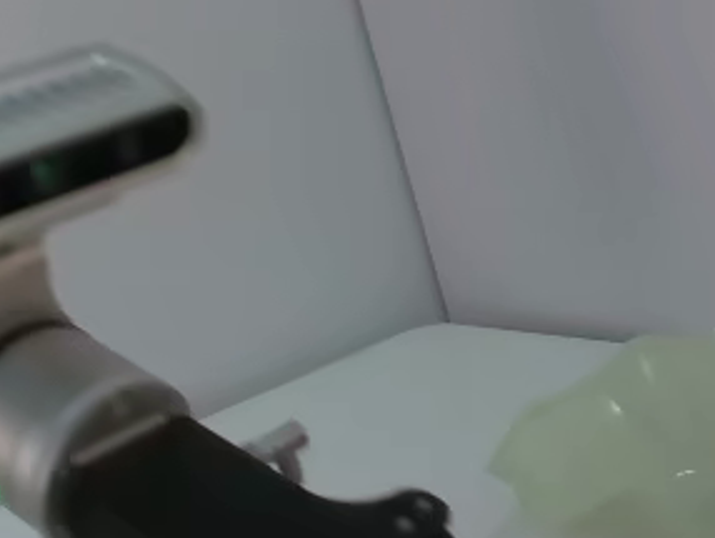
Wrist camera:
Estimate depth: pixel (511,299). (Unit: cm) 99.2 centimetres
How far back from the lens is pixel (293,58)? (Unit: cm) 101.2 centimetres
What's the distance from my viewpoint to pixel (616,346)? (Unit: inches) 34.8 inches
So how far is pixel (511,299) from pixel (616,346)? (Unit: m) 0.122 metres
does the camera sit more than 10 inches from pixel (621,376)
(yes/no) yes
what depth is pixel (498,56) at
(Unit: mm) 909 millimetres
